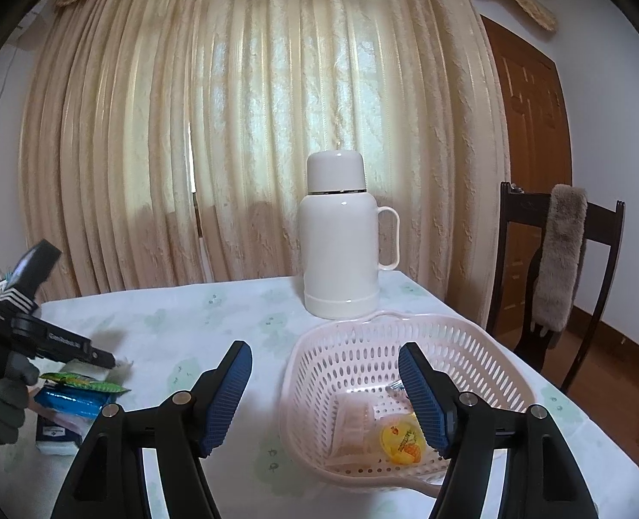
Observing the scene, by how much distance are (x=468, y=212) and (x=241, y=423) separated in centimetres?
112.4

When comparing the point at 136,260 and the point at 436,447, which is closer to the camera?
the point at 436,447

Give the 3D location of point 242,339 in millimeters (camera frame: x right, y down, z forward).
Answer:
(-107, 109, 343)

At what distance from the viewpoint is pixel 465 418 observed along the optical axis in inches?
2.33

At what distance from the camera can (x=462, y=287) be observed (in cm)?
107.2

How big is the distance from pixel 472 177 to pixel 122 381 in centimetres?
124.1

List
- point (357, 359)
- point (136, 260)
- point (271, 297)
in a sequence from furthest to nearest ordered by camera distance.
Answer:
point (136, 260) → point (271, 297) → point (357, 359)

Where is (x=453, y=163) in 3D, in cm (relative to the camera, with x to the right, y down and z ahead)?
(57.4, -42.1, 98.0)

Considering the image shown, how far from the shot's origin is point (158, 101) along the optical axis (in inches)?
27.24

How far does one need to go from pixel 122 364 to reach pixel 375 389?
33.2 centimetres

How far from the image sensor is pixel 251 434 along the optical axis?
0.19 meters

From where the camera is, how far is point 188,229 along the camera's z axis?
0.84 m

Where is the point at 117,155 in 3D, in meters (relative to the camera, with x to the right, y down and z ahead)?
(-0.752, -0.404, 0.714)

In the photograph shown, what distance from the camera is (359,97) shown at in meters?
0.83

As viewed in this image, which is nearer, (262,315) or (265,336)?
(265,336)

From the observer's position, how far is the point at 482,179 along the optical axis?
3.017 feet

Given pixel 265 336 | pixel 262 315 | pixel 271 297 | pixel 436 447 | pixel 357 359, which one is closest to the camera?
pixel 436 447

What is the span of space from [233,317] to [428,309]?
315 mm

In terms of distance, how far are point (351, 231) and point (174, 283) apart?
30.57 inches

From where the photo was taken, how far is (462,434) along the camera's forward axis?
0.176 ft

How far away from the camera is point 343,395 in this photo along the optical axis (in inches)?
8.65

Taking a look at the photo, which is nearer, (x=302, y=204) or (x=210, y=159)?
(x=302, y=204)

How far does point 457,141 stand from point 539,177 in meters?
0.81
